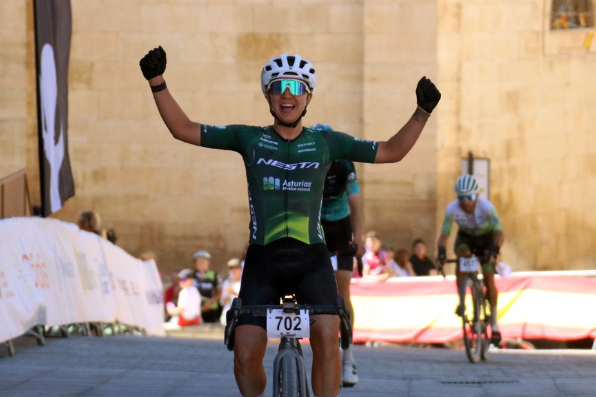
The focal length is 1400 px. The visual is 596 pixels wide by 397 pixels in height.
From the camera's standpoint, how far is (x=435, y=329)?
1881cm

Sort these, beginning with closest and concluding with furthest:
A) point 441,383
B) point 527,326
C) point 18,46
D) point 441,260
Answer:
point 441,383 < point 441,260 < point 527,326 < point 18,46

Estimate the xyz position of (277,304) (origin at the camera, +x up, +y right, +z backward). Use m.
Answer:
(-0.50, -0.10, -6.66)

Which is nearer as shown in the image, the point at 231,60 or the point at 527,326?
the point at 527,326

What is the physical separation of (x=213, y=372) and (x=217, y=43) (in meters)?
12.4

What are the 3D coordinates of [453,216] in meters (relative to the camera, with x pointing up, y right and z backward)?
(-0.18, 1.60, -14.47)

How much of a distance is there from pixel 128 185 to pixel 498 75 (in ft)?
22.8

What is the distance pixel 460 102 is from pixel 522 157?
2219 mm

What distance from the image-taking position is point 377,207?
940 inches

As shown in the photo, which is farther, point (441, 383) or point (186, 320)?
point (186, 320)

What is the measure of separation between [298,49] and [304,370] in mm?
17767

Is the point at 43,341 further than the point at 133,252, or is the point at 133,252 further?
the point at 133,252

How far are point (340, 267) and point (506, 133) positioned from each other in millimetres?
15451

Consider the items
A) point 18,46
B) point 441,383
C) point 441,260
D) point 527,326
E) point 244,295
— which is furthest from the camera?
point 18,46

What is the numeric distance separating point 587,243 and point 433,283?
9.83m

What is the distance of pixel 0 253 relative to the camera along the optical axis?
13321 mm

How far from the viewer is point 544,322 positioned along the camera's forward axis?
61.1 feet

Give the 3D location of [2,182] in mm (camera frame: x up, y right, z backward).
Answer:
(195, -3504, -16545)

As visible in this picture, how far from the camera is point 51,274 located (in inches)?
590

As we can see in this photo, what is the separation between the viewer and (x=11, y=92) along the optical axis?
2418cm

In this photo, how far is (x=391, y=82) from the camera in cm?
2393

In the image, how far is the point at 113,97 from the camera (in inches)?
960

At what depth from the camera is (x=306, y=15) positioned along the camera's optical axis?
24.0 m
